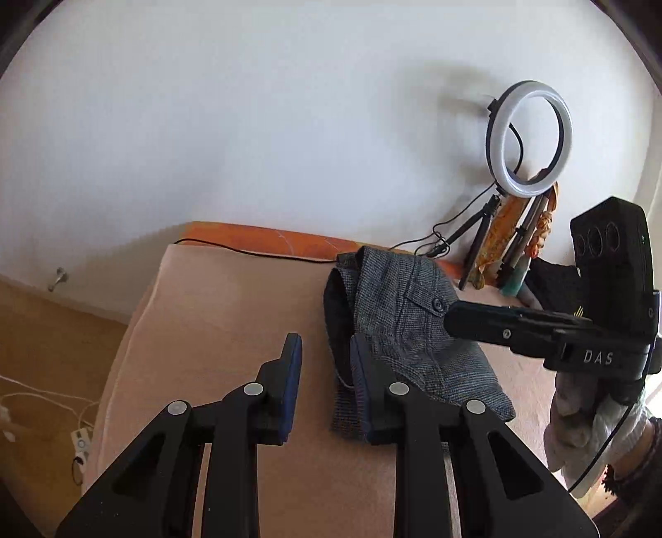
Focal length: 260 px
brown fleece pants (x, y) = brown fleece pants not found
